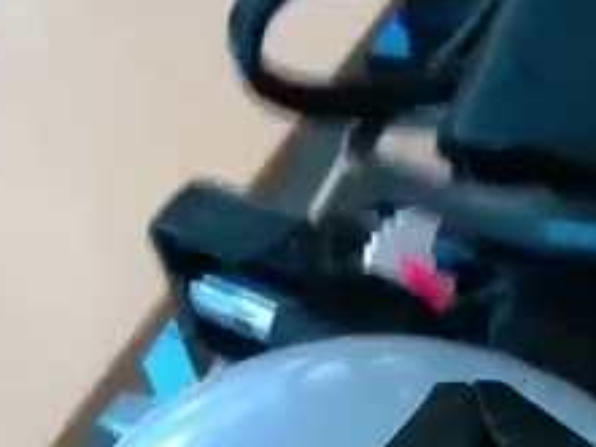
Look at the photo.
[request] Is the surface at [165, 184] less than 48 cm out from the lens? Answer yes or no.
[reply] no
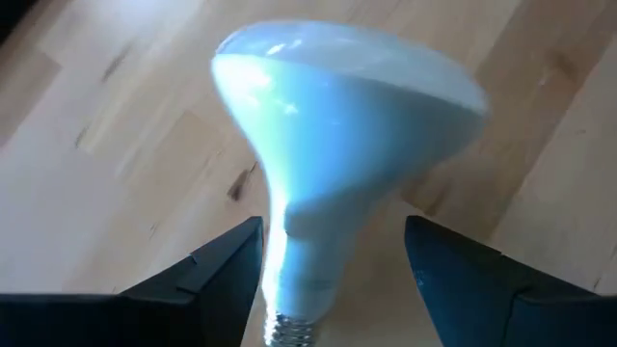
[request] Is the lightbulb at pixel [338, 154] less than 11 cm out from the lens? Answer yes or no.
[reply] yes
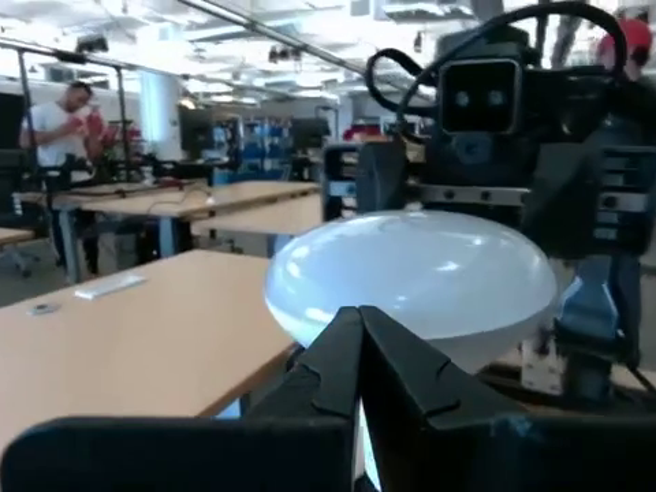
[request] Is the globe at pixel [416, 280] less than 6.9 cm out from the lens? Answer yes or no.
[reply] no
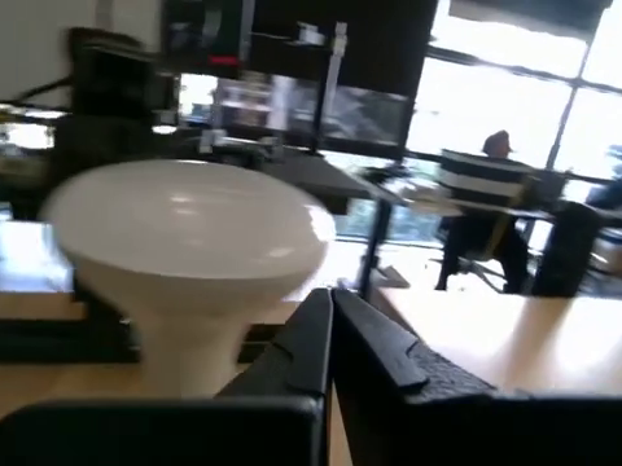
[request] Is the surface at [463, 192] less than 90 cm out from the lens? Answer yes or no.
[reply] no
